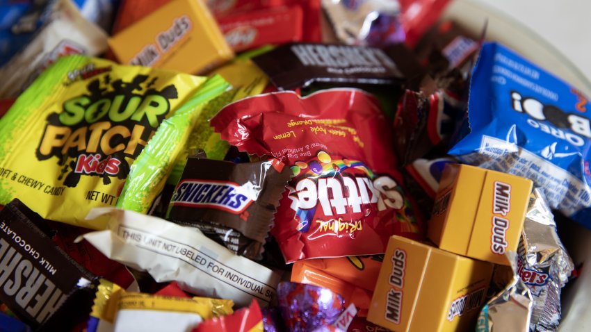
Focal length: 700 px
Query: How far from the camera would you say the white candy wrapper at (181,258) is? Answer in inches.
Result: 11.3 inches.
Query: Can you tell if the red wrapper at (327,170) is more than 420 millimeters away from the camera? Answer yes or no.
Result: No.
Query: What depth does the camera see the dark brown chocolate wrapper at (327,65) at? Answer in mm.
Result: 351 millimeters.
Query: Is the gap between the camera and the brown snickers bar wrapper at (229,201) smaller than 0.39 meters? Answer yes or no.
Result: Yes.
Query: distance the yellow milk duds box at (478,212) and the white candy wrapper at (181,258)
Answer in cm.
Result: 12.2 centimeters.
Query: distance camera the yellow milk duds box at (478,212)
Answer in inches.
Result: 11.1 inches.
